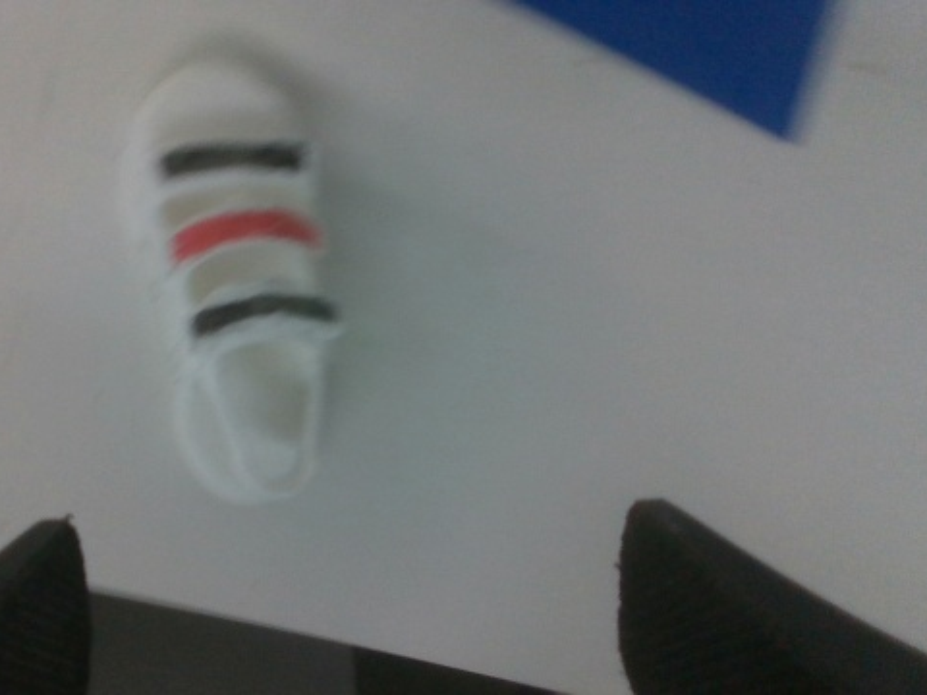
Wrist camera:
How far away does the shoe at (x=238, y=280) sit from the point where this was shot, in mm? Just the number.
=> 228
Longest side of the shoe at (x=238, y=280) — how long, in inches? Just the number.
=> 5.1
